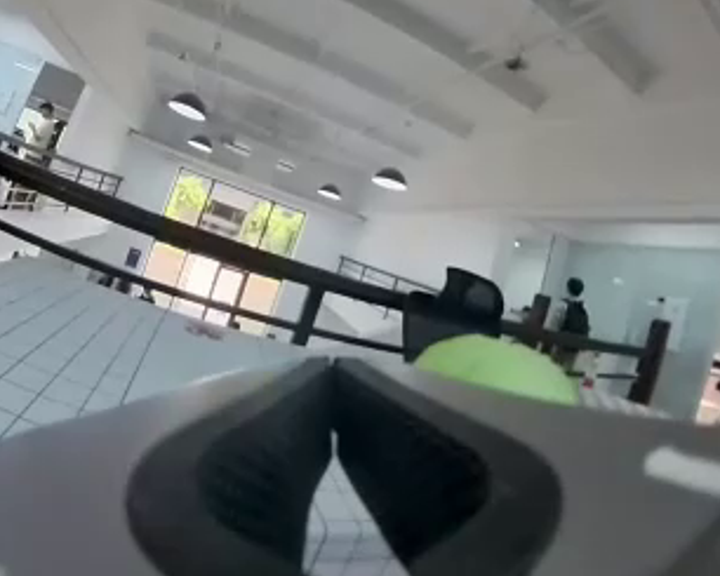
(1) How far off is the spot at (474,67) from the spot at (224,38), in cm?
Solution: 347.7cm
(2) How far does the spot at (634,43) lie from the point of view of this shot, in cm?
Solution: 239.5cm
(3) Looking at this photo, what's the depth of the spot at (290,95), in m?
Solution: 5.039m
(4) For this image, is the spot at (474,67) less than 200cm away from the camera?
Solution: No
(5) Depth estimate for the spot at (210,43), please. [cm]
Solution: 412.2cm
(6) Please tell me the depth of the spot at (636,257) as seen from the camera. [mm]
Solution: 4647mm
